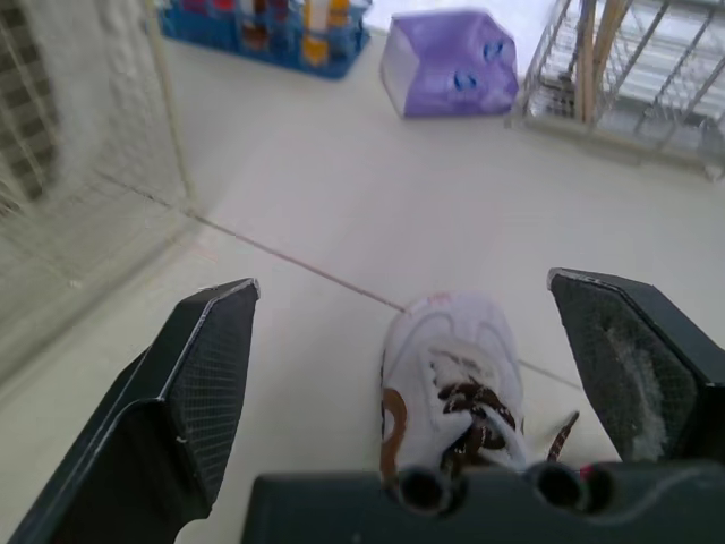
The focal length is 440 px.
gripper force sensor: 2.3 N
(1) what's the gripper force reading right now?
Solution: 2.3 N
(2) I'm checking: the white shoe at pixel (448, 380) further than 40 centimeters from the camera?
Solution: No.
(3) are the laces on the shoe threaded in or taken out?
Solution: the laces are threaded into the shoe.
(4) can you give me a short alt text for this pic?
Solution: a robot gripper hovers over a white shoe with dark brown laces on a pale tabletop.
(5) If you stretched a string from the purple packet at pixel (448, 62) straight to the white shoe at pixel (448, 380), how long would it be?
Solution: 31.3 centimeters.
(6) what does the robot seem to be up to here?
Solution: reaching for a shoe, maybe its laces
